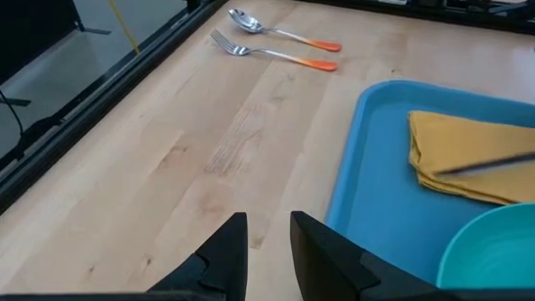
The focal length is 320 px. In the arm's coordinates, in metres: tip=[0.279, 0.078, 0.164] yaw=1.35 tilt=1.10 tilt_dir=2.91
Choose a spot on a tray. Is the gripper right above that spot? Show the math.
Tray: at (401, 218)
Where the gripper would land: below the image
Offset right in the image ≈ 0.152 m
Offset up in the image ≈ 0.112 m
Image right, in the arm's axes = (cos(yaw), sin(yaw)) = (cos(1.35), sin(1.35)) = (0.219, 0.976)
Image up, in the arm's axes = (-sin(yaw), cos(yaw)) = (-0.976, 0.219)
Move = offset right × image right + offset up × image up = 0.152 × (0.219, 0.976) + 0.112 × (-0.976, 0.219) = (-0.076, 0.173) m
Goal = tip + move = (0.279, 0.078) + (-0.076, 0.173) = (0.203, 0.251) m
Length of the move = √((-0.076)² + 0.173²) = 0.189 m
Lined up (within 0.02 m)? 0.189 ≥ 0.02, so no
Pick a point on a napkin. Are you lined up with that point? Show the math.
Napkin: at (455, 142)
Where the gripper would land: below the image
Offset right in the image ≈ 0.239 m
Offset up in the image ≈ 0.201 m
Image right, in the arm's axes = (cos(yaw), sin(yaw)) = (cos(1.35), sin(1.35)) = (0.219, 0.976)
Image up, in the arm's axes = (-sin(yaw), cos(yaw)) = (-0.976, 0.219)
Move = offset right × image right + offset up × image up = 0.239 × (0.219, 0.976) + 0.201 × (-0.976, 0.219) = (-0.144, 0.277) m
Goal = tip + move = (0.279, 0.078) + (-0.144, 0.277) = (0.135, 0.355) m
Length of the move = √((-0.144)² + 0.277²) = 0.312 m
Lined up (within 0.02 m)? 0.312 ≥ 0.02, so no
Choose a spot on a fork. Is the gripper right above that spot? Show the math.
Fork: at (238, 50)
Where the gripper would land: below the image
Offset right in the image ≈ -0.005 m
Offset up in the image ≈ 0.424 m
Image right, in the arm's axes = (cos(yaw), sin(yaw)) = (cos(1.35), sin(1.35)) = (0.219, 0.976)
Image up, in the arm's axes = (-sin(yaw), cos(yaw)) = (-0.976, 0.219)
Move = offset right × image right + offset up × image up = -0.005 × (0.219, 0.976) + 0.424 × (-0.976, 0.219) = (-0.415, 0.088) m
Goal = tip + move = (0.279, 0.078) + (-0.415, 0.088) = (-0.136, 0.166) m
Length of the move = √((-0.415)² + 0.088²) = 0.424 m
Lined up (within 0.02 m)? 0.424 ≥ 0.02, so no
